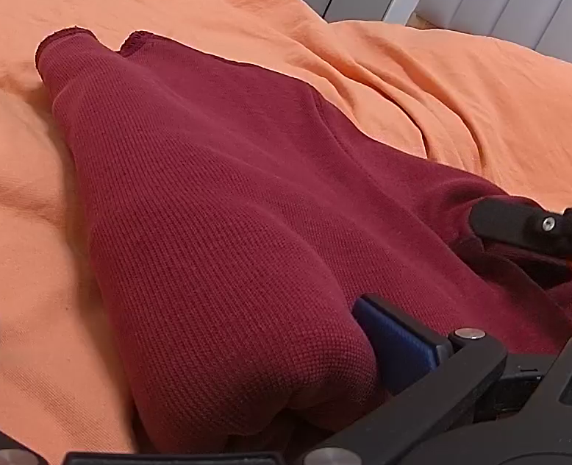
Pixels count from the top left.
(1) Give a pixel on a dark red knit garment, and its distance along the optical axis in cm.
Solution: x=226, y=210, 15 cm
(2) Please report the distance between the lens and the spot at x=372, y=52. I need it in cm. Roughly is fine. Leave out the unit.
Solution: 68
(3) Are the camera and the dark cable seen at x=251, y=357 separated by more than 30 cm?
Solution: Not visible
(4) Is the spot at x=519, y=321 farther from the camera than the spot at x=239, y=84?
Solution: No
